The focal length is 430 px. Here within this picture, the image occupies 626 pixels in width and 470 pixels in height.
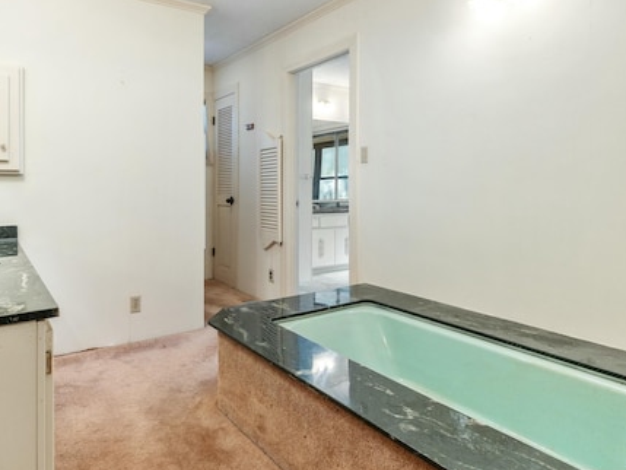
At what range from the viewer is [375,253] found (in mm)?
2875

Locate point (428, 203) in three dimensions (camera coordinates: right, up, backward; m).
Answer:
(0.66, 0.19, -2.56)

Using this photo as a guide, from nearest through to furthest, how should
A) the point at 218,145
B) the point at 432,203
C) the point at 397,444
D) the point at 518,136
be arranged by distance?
the point at 397,444
the point at 518,136
the point at 432,203
the point at 218,145

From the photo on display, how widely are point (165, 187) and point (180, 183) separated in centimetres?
11

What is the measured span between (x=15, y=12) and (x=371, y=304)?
8.66 feet

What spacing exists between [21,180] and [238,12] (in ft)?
6.42

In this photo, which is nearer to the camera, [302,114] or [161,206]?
[161,206]

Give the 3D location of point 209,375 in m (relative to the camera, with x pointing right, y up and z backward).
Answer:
(-0.59, -0.79, -2.39)

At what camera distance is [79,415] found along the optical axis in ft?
6.33

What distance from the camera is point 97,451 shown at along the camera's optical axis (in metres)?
1.67

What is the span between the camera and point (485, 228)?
231cm

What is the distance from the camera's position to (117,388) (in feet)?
7.19

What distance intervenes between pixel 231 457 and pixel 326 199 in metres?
4.90

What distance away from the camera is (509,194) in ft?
7.22

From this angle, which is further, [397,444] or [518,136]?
[518,136]

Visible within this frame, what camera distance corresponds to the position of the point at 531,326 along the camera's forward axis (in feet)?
6.97

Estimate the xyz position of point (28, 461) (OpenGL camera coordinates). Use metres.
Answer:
(-0.70, -0.56, -1.02)

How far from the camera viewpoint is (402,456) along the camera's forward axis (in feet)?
3.79

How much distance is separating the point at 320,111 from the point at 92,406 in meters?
4.28

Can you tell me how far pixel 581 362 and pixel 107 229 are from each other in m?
2.58

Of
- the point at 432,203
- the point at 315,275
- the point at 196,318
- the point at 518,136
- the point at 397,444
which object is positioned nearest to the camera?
the point at 397,444

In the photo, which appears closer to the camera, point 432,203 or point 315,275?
point 432,203

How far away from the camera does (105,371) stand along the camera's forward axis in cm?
239
